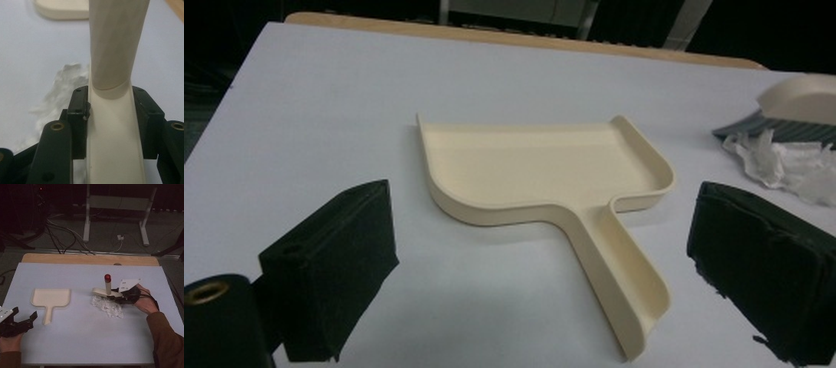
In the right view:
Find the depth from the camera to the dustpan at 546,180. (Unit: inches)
About 9.0 in.
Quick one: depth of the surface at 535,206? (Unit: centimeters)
About 19.0 cm.
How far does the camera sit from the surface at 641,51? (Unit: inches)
About 21.7 in.
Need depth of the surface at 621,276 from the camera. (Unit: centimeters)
About 17.7 cm.
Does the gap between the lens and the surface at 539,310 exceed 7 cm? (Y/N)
Y.
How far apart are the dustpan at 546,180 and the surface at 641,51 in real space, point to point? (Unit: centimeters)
About 43.8 cm.
